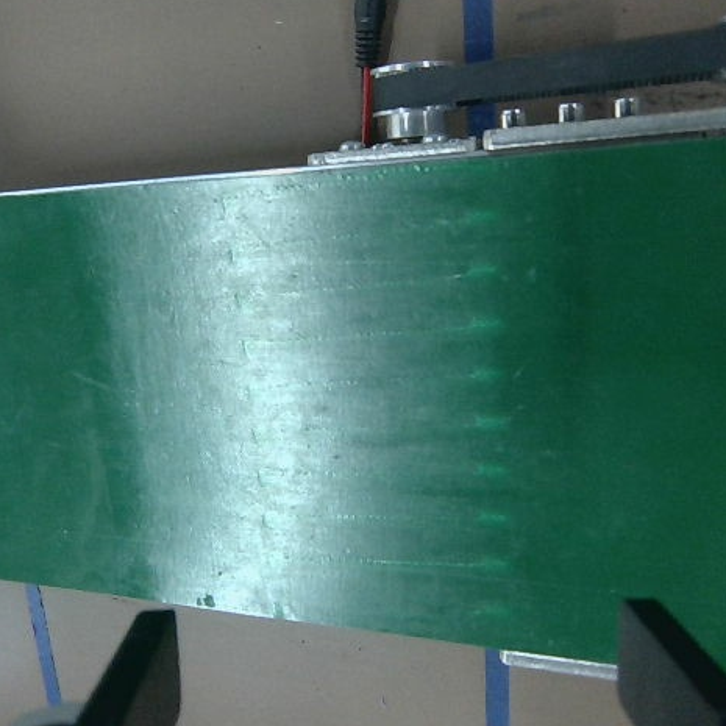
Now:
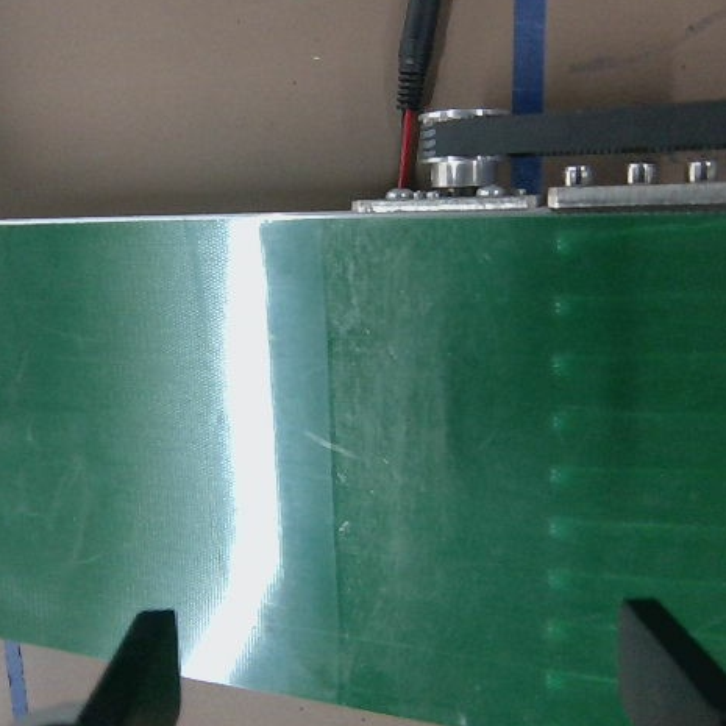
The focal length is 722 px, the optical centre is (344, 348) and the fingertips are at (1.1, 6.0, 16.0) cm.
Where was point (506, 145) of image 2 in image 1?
[453, 94]
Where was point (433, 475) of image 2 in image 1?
[399, 406]
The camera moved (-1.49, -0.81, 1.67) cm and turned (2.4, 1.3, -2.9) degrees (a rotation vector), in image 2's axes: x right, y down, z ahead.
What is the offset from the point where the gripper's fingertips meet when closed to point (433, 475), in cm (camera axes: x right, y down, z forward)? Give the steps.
In image 1: (399, 406)
Lens distortion: small
With the camera's turn undone = (399, 406) rotated by (-2.4, -1.3, 2.9) degrees = (379, 439)
Parallax in x = 379 - 433 = -54 px
Pixels from centre = 379 - 344 = 35 px
Depth = (focal length · move right - pixels from centre · move ahead) / parallax = (722 · (-1.49) - 35 · 1.67) / (-54) = (-1075.78 - 58.45) / (-54) = -1134.23 / (-54) = 21.0 cm
Right of the camera = (x - centre x) · depth / focal length = (433 - 344) · 21.0 / 722 = 2.6 cm
Down from the camera = (y - centre y) · depth / focal length = (475 - 348) · 21.0 / 722 = 3.7 cm
Offset = (right, down, depth) - fingertips = (2.6, 3.7, 21.0) - (1.1, 6.0, 16.0) = (1.5, -2.3, 5.0) cm
Between the fingers? no
